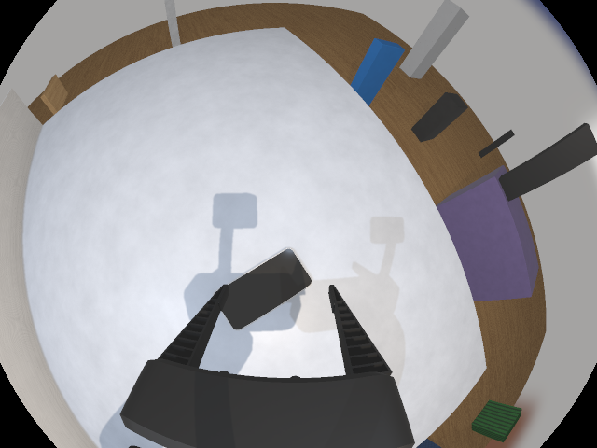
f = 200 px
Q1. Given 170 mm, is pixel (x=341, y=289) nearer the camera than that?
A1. no

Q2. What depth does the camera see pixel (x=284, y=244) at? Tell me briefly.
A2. About 324 mm.

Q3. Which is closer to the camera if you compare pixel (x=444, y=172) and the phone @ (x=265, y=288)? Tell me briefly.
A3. The phone @ (x=265, y=288).

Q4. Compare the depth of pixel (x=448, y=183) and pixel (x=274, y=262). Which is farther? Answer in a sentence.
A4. Pixel (x=448, y=183) is deeper.

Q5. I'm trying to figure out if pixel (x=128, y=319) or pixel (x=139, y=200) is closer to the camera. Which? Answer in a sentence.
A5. Pixel (x=128, y=319) sits closer.

